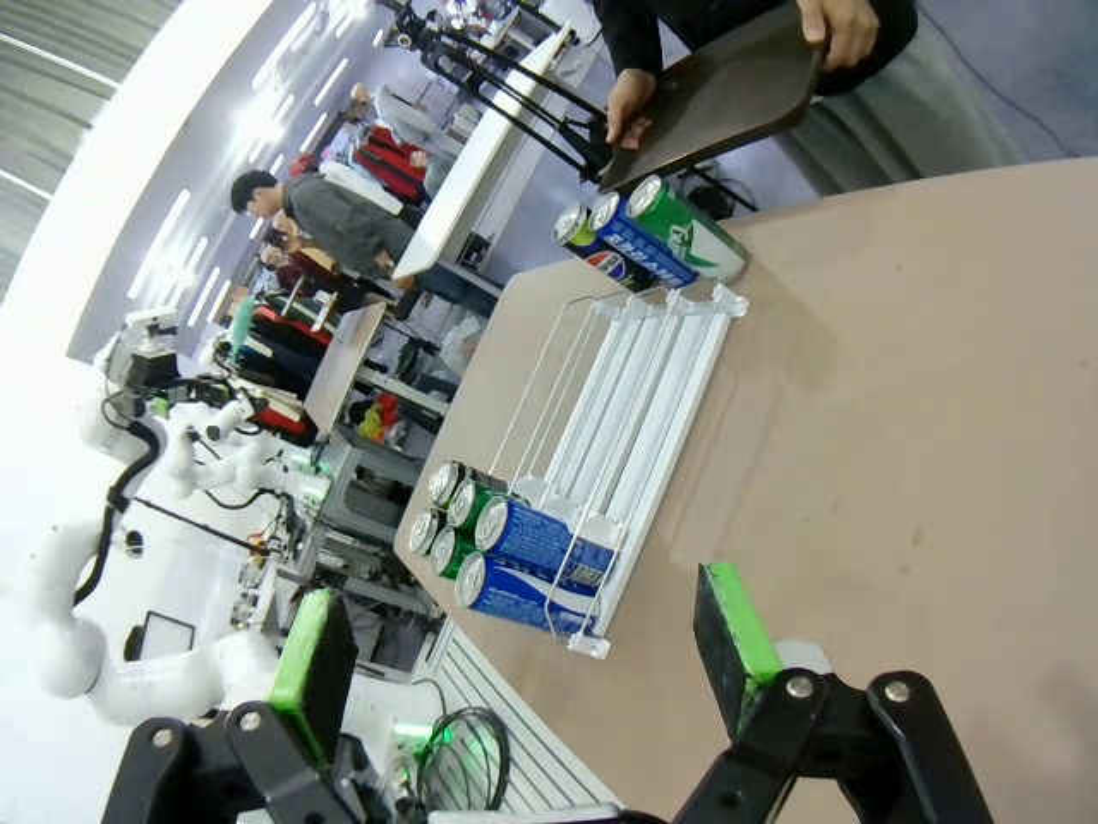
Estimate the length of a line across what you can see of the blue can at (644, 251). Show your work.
Real size ≈ 13.8 cm
Endpoints: (595, 202), (680, 287)
Size in the image = sqrt((680 - 595)^2 + (287 - 202)^2) = 120 px
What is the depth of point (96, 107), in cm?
295.1
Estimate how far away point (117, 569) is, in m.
2.26
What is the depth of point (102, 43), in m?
2.85
